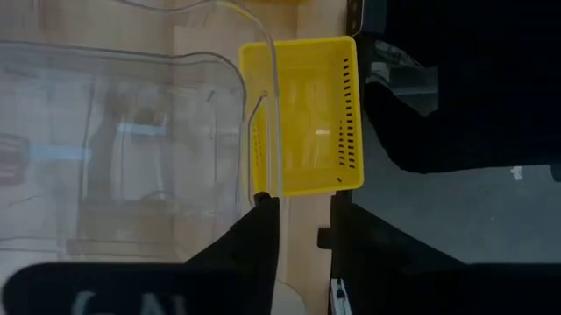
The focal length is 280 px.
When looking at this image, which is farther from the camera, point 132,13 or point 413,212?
point 413,212

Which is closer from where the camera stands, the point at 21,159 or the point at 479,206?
the point at 21,159

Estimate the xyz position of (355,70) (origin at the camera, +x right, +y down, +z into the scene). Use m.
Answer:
(0.081, -0.099, 0.313)

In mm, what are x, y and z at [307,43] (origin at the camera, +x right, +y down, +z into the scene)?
(26, -123, 296)

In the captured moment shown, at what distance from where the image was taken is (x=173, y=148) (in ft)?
1.134

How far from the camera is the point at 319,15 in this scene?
0.347 m

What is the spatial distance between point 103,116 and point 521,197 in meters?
1.356

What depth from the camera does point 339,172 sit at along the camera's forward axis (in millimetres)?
361

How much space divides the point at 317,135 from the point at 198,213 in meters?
0.182

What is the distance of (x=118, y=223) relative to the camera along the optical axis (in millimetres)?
348

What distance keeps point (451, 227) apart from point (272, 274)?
1.169 metres

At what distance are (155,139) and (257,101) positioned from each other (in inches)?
5.17

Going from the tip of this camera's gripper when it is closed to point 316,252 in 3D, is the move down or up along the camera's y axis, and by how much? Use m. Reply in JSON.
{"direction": "down", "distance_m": 0.107}

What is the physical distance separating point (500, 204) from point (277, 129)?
1.113 m

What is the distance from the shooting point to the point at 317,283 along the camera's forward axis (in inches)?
15.38

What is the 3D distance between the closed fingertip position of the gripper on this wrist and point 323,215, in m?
0.282

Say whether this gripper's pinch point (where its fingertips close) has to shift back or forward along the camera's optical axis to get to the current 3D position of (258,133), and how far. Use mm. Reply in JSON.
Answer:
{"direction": "forward", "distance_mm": 239}

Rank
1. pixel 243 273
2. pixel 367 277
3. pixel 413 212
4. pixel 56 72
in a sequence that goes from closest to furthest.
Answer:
pixel 243 273, pixel 367 277, pixel 56 72, pixel 413 212

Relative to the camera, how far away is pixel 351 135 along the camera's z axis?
0.344 m

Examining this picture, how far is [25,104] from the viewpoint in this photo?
31.8 centimetres

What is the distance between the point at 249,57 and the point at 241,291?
0.294 meters

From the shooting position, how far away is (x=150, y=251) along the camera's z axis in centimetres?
35.8

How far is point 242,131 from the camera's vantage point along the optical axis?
35.3 cm

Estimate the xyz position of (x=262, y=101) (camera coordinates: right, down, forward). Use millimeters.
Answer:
(-24, -70, 344)

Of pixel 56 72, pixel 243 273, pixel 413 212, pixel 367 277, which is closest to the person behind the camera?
pixel 243 273

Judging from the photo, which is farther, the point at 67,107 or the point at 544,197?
the point at 544,197

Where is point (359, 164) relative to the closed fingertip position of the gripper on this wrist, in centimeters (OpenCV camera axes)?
(8.1, -1.3, 22.5)
